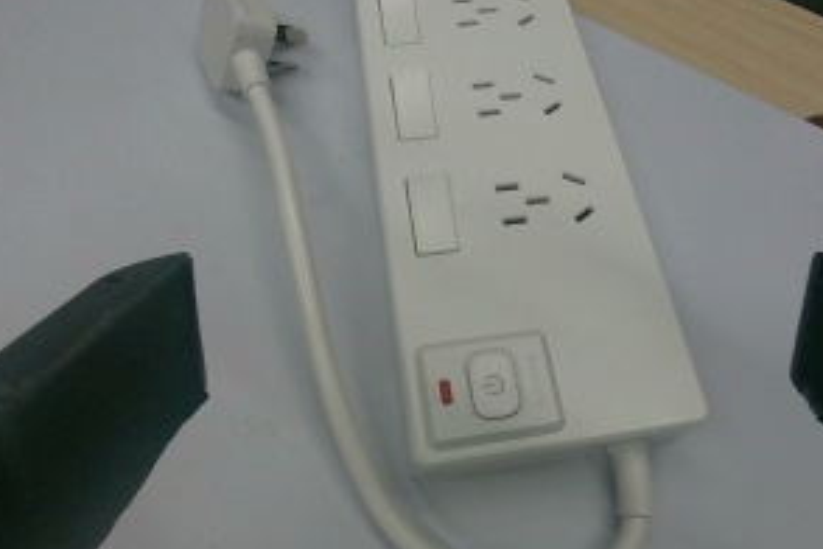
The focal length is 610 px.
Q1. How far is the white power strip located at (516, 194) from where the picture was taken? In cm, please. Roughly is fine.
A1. Judging by eye, the white power strip located at (516, 194) is 20 cm from the camera.

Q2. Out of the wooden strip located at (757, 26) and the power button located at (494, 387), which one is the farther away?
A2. For the wooden strip located at (757, 26) versus the power button located at (494, 387), the deeper object is the wooden strip.

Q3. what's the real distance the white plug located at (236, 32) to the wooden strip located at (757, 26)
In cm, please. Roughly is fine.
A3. Going straight from the white plug located at (236, 32) to the wooden strip located at (757, 26) covers 25 cm.

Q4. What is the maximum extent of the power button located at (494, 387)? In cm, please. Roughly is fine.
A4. The longest measurement of the power button located at (494, 387) is around 2 cm.

